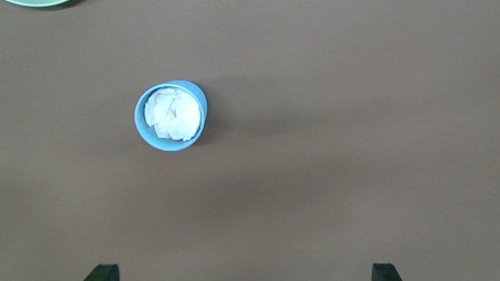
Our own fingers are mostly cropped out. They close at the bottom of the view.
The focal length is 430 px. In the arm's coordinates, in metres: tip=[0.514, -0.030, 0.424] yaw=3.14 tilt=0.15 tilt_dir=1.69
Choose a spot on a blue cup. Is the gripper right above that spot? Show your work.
Blue cup: pixel (166, 144)
Where the gripper would land: (260, 84)
Gap right in the image ≈ -0.110 m
Gap up in the image ≈ -0.052 m
Image right, in the arm's axes = (cos(yaw), sin(yaw)) = (cos(3.14), sin(3.14)) = (-1.000, 0.002)
Image up, in the arm's axes = (-sin(yaw), cos(yaw)) = (-0.002, -1.000)
Move = gap right × image right + gap up × image up = -0.110 × (-1.000, 0.002) + (-0.052) × (-0.002, -1.000) = (0.110, 0.052) m
Target = tip + move = (0.514, -0.030) + (0.110, 0.052) = (0.624, 0.022) m
Distance to move = √(0.110² + 0.052²) = 0.122 m
Lined up (within 0.02 m)? 0.122 ≥ 0.02, so no
